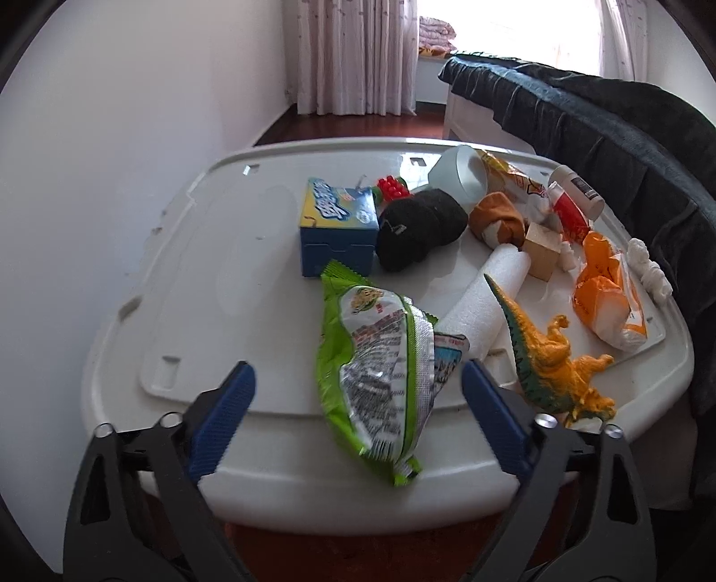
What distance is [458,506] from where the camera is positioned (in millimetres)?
93

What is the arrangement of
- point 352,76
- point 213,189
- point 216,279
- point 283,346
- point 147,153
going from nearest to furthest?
point 283,346 → point 216,279 → point 213,189 → point 147,153 → point 352,76

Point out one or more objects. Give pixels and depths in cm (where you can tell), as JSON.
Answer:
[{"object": "white lid-topped table", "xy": [233, 287], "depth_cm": 16.4}, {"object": "blue box", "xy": [338, 224]}]

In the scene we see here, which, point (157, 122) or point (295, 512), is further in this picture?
point (157, 122)

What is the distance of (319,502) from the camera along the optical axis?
3.85 inches

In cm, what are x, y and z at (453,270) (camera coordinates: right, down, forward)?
(5.7, -1.3, 16.3)

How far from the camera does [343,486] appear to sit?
102 mm

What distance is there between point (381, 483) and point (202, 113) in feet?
3.15

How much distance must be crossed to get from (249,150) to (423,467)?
12.44 inches

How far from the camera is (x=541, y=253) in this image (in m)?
0.15

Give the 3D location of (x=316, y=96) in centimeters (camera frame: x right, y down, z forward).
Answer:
(-28.8, -128.2, 147.0)

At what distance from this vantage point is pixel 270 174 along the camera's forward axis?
22.8 cm

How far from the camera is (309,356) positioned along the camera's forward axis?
0.14 m

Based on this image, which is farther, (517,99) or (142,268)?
(517,99)

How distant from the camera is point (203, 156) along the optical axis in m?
0.67

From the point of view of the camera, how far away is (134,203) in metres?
0.42

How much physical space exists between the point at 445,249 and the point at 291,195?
0.13 meters

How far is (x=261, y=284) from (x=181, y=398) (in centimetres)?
8.7
